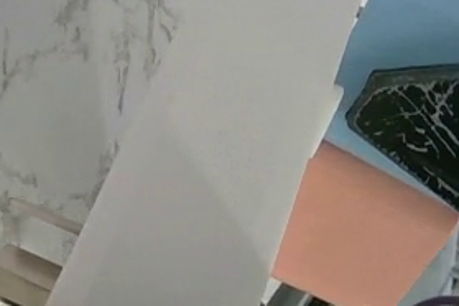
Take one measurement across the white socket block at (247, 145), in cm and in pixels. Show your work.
True span ≈ 2.9 cm
Opposite edges: (142, 105), (305, 168)
Span in the image = √((305 − 142)² + (168 − 105)²) = 175 px
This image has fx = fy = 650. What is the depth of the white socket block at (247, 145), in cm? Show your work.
Depth = focal length × true span ÷ span in the image = 650 × 2.9 ÷ 175 = 10.8 cm
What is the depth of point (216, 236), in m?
0.10
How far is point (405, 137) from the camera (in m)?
0.13
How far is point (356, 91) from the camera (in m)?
0.13
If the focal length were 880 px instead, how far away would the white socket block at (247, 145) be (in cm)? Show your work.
Depth = focal length × true span ÷ span in the image = 880 × 2.9 ÷ 175 = 14.6 cm
